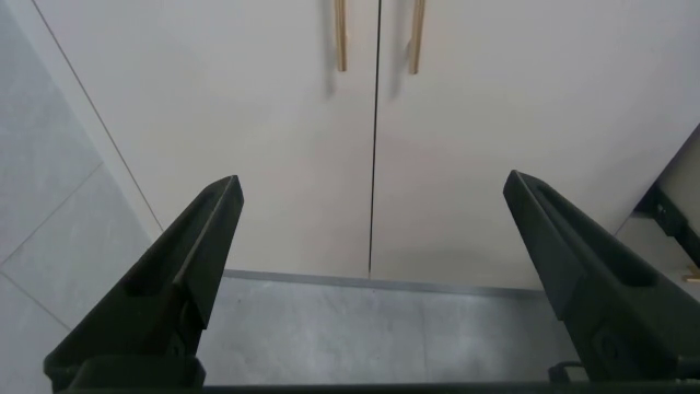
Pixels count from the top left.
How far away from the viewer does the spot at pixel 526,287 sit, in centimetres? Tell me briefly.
65.9 centimetres, roughly.
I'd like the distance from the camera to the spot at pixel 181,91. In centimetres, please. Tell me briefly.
Looks like 43.8 centimetres.
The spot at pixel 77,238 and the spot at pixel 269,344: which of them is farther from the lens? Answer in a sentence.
My answer is the spot at pixel 269,344.
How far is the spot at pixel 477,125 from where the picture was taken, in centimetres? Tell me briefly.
Depth: 43.7 centimetres.
